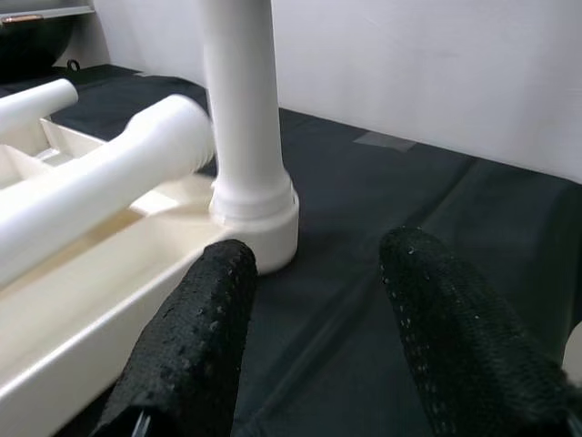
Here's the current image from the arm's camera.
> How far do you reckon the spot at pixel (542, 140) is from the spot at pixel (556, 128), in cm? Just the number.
1.6
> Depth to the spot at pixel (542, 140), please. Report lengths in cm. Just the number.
37.2
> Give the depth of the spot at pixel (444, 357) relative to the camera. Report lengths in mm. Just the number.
69
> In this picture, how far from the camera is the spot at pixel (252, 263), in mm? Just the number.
97
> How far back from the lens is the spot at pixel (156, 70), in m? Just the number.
0.790
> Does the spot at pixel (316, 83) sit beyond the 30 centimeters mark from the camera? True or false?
true
